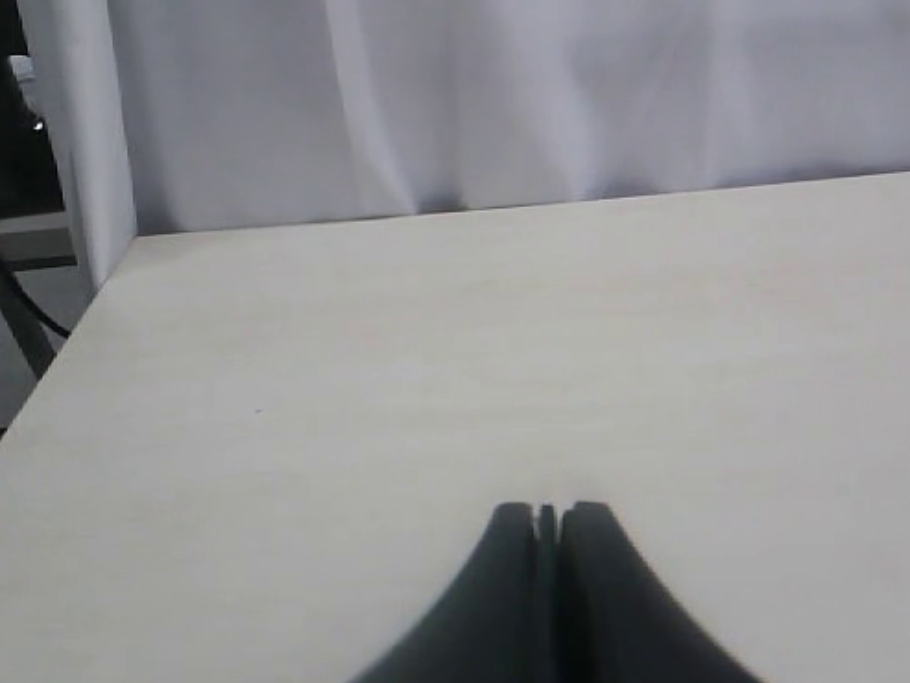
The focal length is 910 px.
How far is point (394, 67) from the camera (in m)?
0.616
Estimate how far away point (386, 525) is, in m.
0.402
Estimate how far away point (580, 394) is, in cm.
47.7
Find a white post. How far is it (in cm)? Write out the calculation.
Location: (61, 113)
Opposite edges: (51, 131), (123, 116)
Apparent size = √((123 - 51)² + (131 - 116)²) = 74 px
True size ≈ 5.2 cm
Depth = focal length · true size / apparent size = 910 · 5.2 / 74 = 63.9 cm
